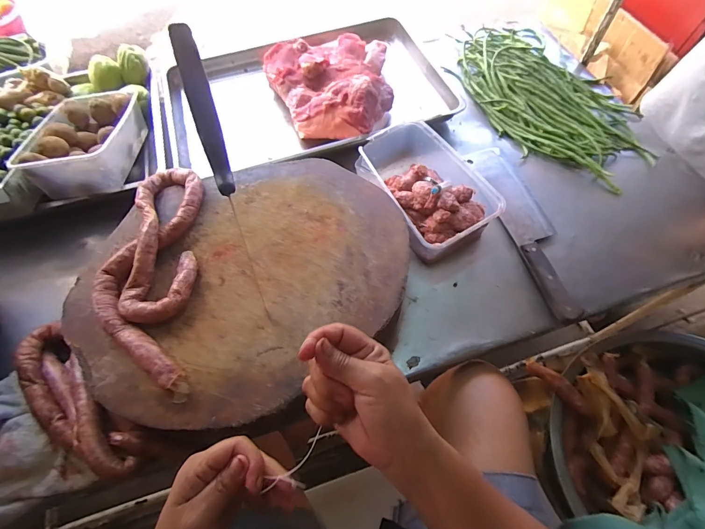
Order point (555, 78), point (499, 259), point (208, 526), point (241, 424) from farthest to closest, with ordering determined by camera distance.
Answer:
point (555, 78) → point (499, 259) → point (241, 424) → point (208, 526)

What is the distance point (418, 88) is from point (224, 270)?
60.3 cm

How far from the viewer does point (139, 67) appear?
0.792m

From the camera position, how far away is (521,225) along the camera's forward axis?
0.626 m

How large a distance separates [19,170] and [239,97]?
42.9 centimetres

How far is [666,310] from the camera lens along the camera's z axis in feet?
4.231

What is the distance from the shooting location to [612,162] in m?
0.711

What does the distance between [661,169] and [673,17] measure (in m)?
0.920

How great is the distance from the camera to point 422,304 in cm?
59.0

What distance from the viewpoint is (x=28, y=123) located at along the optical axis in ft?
2.289

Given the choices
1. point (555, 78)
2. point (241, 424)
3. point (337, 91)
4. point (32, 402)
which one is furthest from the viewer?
point (555, 78)

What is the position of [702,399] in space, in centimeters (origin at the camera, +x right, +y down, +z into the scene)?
(63.5, 24.4, 66.2)

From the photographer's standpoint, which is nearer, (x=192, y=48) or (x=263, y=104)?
(x=192, y=48)

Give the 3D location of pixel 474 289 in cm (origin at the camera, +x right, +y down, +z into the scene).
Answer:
(19.9, 4.1, 59.7)

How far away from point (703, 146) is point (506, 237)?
491mm

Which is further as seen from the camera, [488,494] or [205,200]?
[205,200]

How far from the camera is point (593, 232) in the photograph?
0.624 m

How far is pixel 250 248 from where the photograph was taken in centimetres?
52.6

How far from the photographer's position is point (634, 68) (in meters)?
1.278

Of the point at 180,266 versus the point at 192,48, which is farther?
the point at 180,266

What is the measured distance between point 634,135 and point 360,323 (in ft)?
2.314

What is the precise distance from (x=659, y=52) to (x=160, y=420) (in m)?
1.666

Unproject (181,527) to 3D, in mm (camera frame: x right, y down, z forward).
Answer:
(-130, 200, 278)
